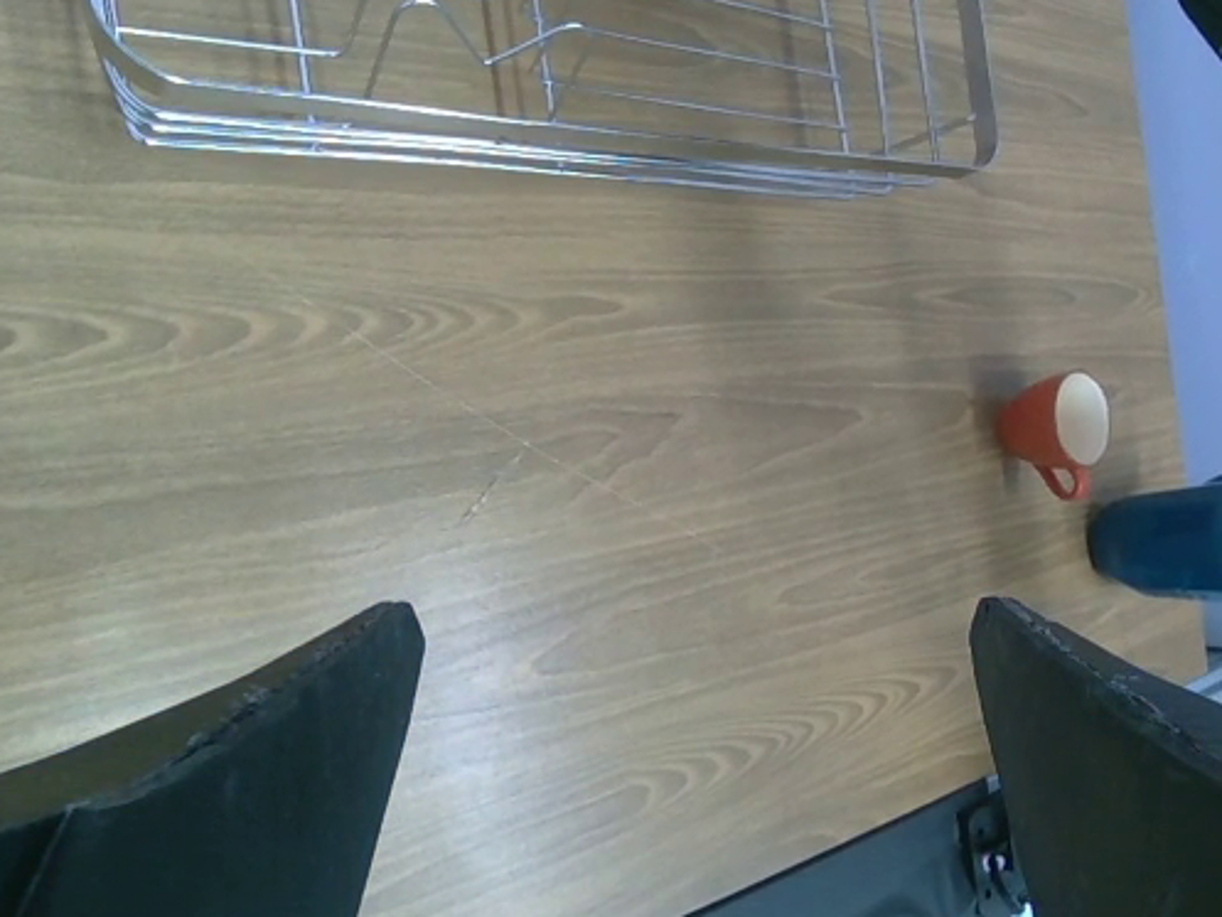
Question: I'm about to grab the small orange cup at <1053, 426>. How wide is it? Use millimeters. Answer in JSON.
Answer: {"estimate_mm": 67}

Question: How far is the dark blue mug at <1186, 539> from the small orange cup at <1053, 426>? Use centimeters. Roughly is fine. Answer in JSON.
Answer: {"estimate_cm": 13}

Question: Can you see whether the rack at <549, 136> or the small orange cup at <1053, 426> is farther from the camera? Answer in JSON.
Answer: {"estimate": "small orange cup"}

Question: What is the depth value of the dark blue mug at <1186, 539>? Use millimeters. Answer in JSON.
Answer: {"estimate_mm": 646}

